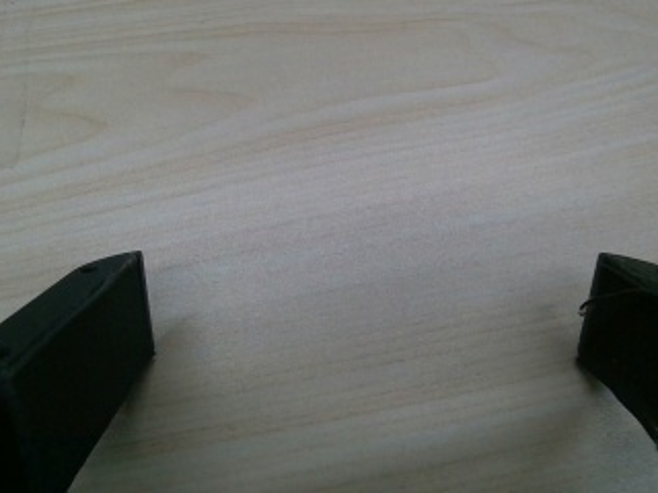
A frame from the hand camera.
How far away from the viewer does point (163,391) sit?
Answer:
approximately 95 millimetres
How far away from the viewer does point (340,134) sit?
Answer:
approximately 126 millimetres
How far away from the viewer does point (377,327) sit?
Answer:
approximately 102 millimetres
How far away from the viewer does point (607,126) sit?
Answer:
approximately 130 millimetres
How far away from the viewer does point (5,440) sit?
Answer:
approximately 50 millimetres
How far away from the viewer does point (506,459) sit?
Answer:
approximately 90 millimetres
